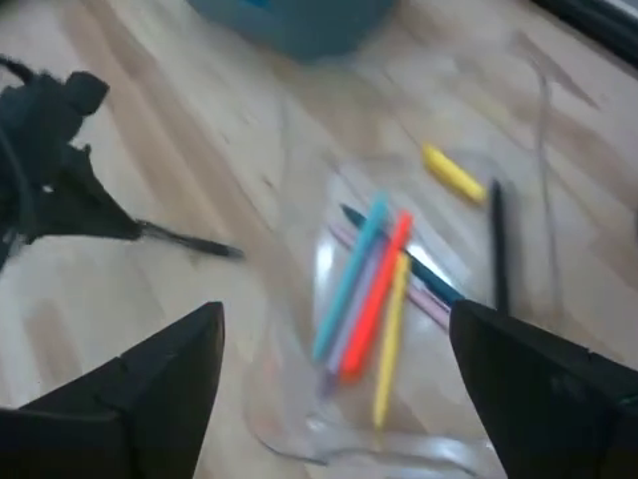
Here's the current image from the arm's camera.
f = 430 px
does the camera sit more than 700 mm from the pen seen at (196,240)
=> No.
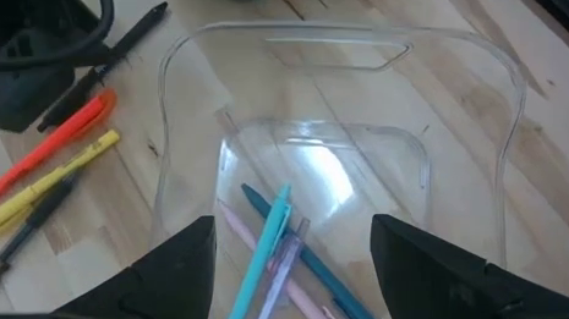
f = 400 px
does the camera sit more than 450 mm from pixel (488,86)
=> No.
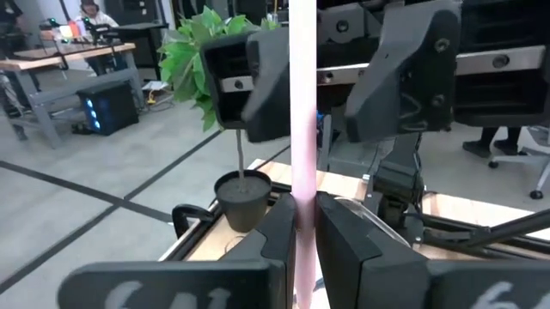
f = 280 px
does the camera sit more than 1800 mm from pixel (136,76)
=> Yes.
